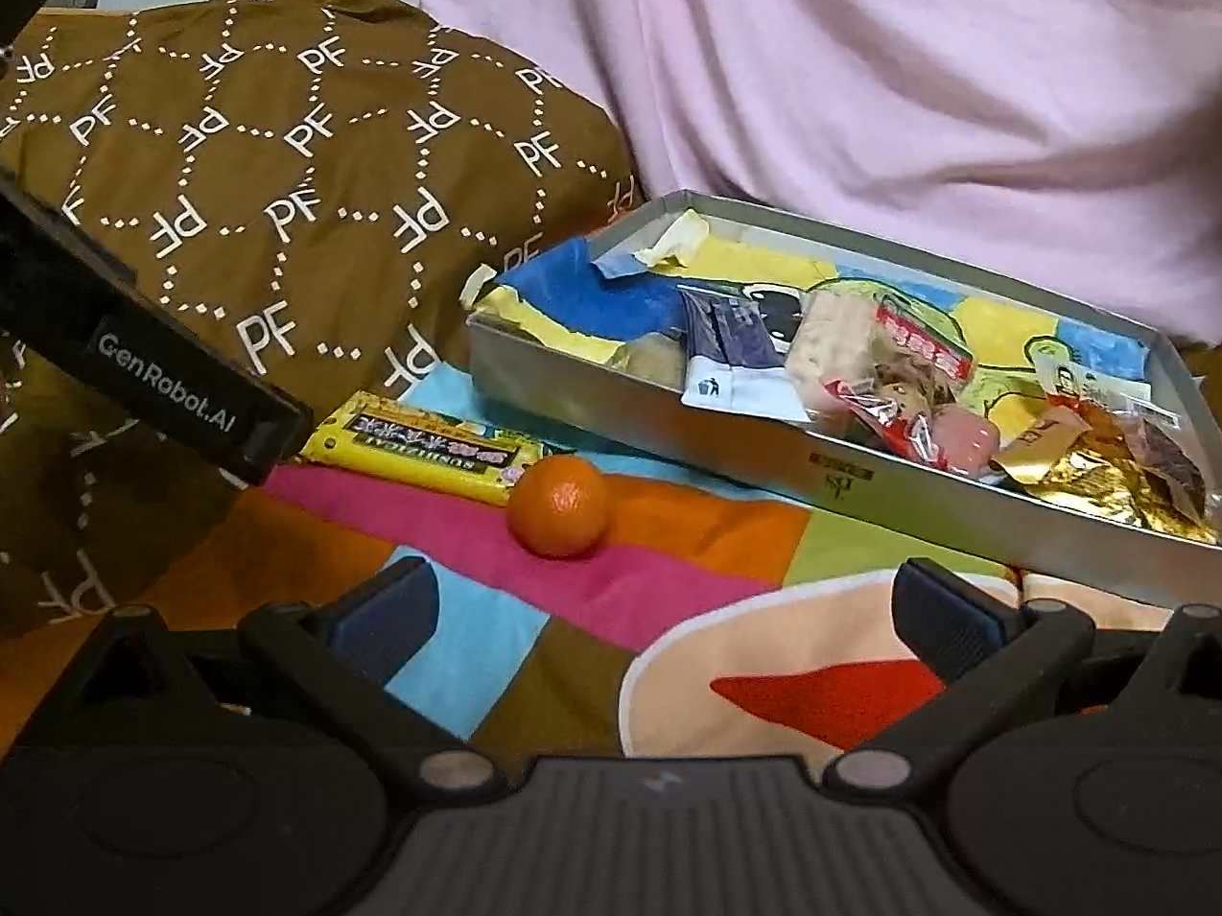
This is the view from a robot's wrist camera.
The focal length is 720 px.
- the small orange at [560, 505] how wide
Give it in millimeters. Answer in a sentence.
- The estimated width of the small orange at [560, 505] is 36 mm.
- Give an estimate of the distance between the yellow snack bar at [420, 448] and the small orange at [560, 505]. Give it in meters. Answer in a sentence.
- The distance of the yellow snack bar at [420, 448] from the small orange at [560, 505] is about 0.081 m.
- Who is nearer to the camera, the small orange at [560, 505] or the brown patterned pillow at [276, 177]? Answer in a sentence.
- Looking at the small orange at [560, 505] and the brown patterned pillow at [276, 177], the camera sits closer to the small orange.
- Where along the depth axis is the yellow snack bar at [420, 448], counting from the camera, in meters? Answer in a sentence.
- Relative to the camera, the yellow snack bar at [420, 448] sits at a depth of 0.280 m.
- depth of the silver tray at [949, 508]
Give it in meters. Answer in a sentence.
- The range from the camera to the silver tray at [949, 508] is 0.242 m.
